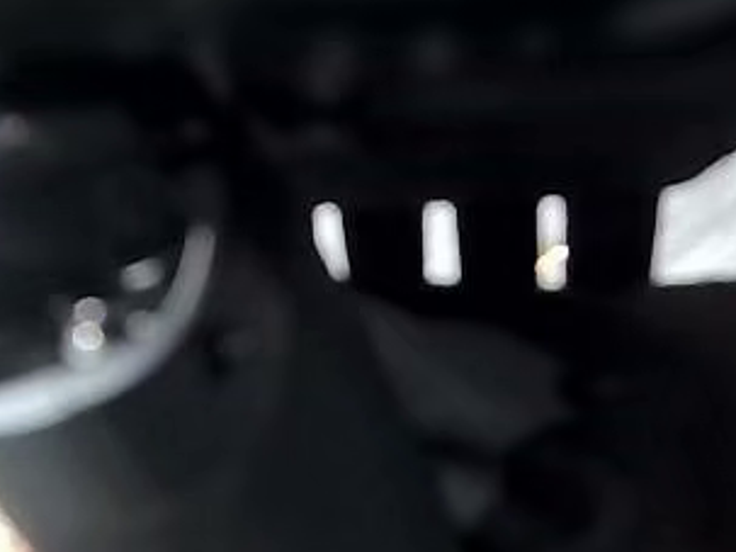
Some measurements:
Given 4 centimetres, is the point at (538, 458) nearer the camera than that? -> no
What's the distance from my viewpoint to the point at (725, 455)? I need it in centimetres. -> 8.8 centimetres
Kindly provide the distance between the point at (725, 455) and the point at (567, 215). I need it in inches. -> 1.6 inches
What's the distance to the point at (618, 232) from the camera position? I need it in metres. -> 0.103 metres
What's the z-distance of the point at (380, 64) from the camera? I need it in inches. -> 2.3 inches
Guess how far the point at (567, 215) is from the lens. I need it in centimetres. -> 10.6 centimetres
